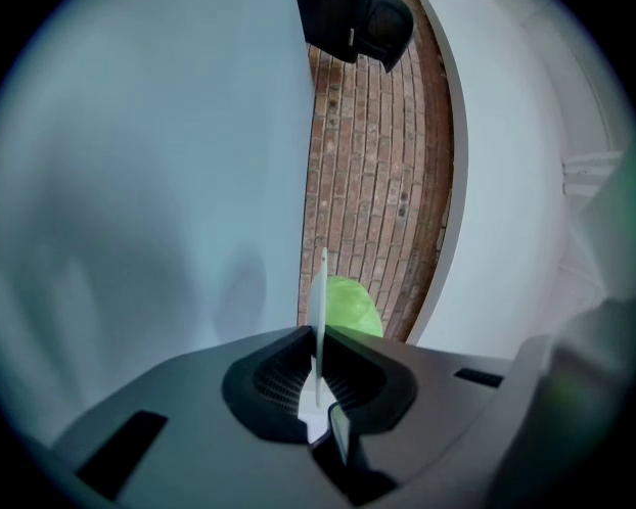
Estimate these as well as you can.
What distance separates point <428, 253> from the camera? 65.3 cm.
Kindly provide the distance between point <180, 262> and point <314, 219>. 57.1 cm.
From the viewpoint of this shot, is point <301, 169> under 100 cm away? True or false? True.
